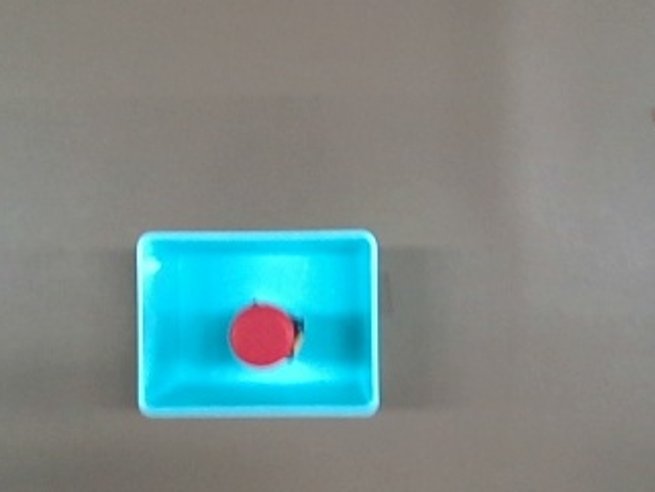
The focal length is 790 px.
<question>how far between pixel x=98, y=23 and the cyan box at x=154, y=329
Report lengths in inches. A rough figure will do. Digits only.</question>
<answer>9</answer>
<question>Where along the depth axis is the cyan box at x=154, y=329, counting from the camera, in inches? A rough figure will do. Digits only.</question>
<answer>20</answer>
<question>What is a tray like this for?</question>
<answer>It is normally used to hold and carry small items.</answer>
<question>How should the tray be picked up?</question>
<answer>Grip it by the rim and keep it level so that nothing inside slides or tips.</answer>
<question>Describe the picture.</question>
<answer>A bright blue rectangular tray holding an object with a round red top sits on a plain grey-brown surface.</answer>
<question>Which one is closer up, the point at x=264, y=335 or pixel x=21, y=184?</question>
<answer>point at x=264, y=335</answer>
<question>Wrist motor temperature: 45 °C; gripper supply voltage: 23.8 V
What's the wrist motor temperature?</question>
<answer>The wrist motor temperature is 45 °C.</answer>
